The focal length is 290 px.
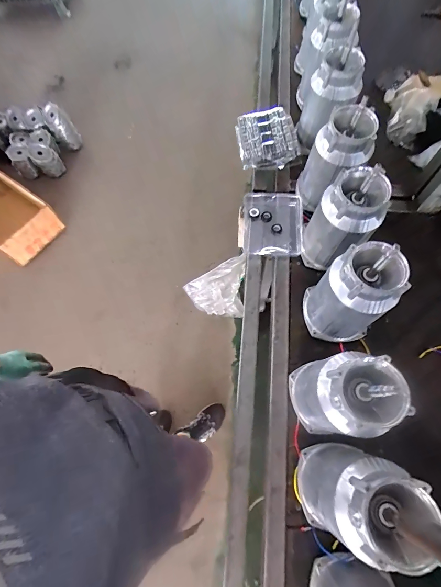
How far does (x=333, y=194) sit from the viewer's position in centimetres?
54.9

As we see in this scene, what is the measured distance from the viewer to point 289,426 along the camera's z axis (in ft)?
1.880

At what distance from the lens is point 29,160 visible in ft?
6.252

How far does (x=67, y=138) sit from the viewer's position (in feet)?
6.491

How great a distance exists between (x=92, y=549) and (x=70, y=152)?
2.414 metres

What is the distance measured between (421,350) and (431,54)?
1299 millimetres

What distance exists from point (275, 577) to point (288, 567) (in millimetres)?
26

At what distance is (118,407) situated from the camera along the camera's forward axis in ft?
1.448

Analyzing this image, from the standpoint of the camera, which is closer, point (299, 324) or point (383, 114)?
point (299, 324)

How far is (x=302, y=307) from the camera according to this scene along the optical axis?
2.159ft

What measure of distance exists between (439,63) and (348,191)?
4.006ft

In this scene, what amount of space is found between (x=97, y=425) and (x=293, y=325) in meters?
0.433

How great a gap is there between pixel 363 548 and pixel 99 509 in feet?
1.020

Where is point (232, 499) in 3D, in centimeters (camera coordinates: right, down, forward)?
(2.2, 36.9, 52.4)

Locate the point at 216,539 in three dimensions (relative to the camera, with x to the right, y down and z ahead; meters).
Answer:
(-0.016, 0.897, 1.069)

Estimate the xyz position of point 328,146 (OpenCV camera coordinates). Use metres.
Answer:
(0.222, -0.304, 0.606)

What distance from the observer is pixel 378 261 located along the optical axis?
44.8 cm

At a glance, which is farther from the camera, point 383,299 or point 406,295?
point 406,295

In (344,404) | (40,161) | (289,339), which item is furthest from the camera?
(40,161)

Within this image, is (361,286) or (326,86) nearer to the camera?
(361,286)

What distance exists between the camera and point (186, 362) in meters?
1.484

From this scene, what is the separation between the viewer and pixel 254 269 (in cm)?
68.6

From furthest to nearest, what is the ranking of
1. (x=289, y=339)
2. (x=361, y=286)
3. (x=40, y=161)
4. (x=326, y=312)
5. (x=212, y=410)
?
(x=40, y=161)
(x=212, y=410)
(x=289, y=339)
(x=326, y=312)
(x=361, y=286)
